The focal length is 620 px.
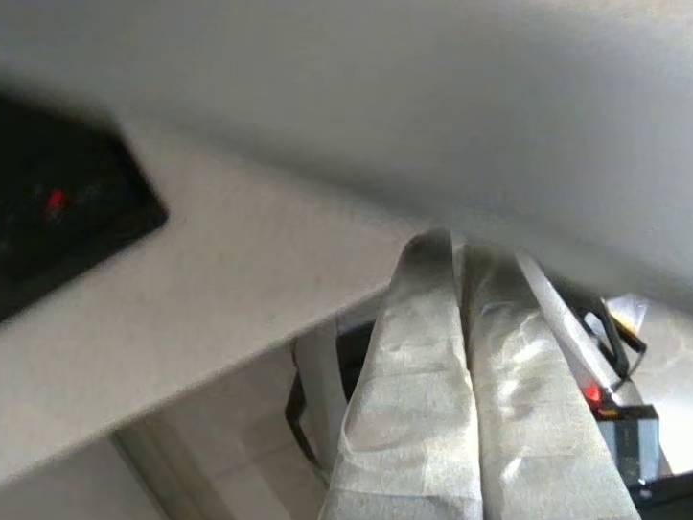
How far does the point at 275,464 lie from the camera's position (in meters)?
1.456

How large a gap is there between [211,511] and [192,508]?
0.049 metres

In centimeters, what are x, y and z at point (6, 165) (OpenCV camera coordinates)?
(-21.5, -5.9, 41.0)

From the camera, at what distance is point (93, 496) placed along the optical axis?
1395 millimetres

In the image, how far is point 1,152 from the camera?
409mm

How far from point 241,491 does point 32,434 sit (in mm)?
1128

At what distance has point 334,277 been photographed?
15.07 inches

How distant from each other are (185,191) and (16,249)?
12.6 cm

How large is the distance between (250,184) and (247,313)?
0.268 feet

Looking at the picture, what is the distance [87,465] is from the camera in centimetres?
141.4

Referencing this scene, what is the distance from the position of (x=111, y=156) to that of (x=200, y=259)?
82 mm

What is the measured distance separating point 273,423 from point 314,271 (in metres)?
1.115

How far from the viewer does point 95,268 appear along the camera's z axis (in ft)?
1.359

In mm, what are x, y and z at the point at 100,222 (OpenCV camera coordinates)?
(-155, -24, 405)

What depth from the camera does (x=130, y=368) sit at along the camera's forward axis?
42.6cm

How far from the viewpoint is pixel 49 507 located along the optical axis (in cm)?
129.4

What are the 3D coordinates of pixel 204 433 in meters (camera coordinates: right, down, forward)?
(-0.332, 0.409, 1.471)

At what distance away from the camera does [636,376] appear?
1000 millimetres
